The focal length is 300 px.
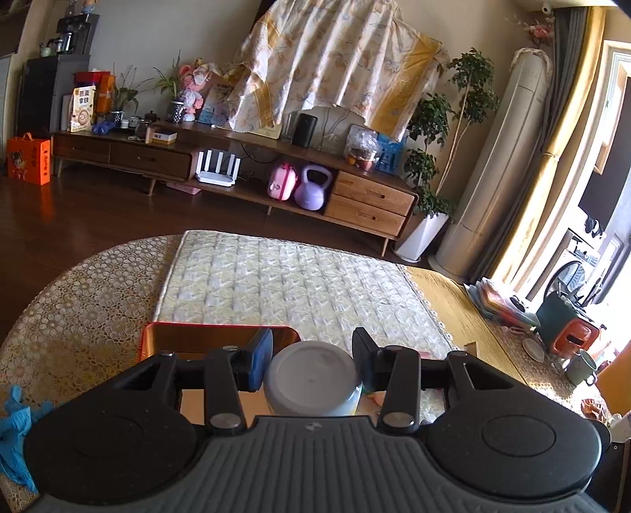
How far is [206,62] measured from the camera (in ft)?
4.79

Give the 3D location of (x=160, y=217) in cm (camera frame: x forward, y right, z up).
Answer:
(147.8, -84.4, 25.4)

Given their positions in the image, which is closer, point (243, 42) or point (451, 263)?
point (243, 42)

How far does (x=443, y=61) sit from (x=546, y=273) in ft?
5.26

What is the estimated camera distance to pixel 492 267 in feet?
5.42

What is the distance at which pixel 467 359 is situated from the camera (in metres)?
0.09

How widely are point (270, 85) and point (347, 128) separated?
1.909 feet

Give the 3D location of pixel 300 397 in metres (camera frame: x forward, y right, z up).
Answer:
(0.106, -0.004, -0.052)

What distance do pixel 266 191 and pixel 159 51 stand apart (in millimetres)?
1271

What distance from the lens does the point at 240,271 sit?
20.05 inches

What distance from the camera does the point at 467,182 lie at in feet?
5.90

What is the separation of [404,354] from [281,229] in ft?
5.50

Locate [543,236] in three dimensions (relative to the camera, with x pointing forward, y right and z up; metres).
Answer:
(1.487, 1.510, 0.172)

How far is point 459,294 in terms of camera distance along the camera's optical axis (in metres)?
0.71

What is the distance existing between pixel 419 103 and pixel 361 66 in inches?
16.49

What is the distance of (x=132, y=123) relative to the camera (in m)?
1.52

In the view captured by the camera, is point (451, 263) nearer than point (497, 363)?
No

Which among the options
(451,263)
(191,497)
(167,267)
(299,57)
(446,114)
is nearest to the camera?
(191,497)

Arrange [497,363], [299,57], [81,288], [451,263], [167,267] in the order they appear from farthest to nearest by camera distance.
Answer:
[451,263], [299,57], [497,363], [167,267], [81,288]

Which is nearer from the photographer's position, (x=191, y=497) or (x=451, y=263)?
(x=191, y=497)

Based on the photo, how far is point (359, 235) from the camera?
194.7 cm

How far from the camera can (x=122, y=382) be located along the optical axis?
68mm

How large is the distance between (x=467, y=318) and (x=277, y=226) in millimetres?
1334
